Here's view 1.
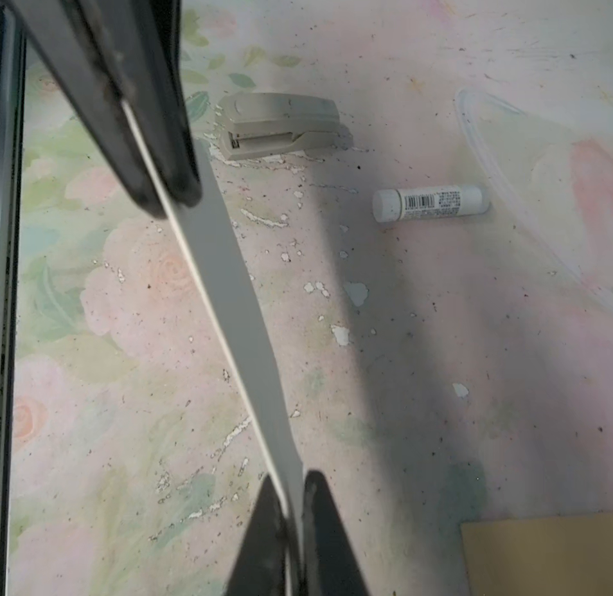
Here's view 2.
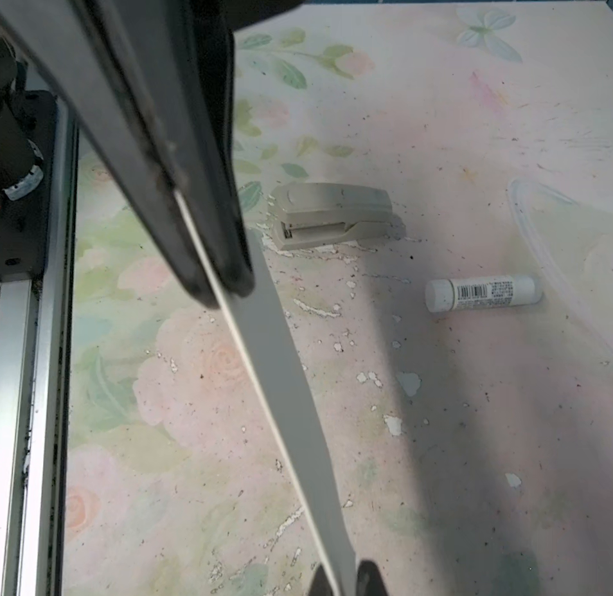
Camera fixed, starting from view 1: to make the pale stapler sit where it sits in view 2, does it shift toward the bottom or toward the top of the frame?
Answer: toward the bottom
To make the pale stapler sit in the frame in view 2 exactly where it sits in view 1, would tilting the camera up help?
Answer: no
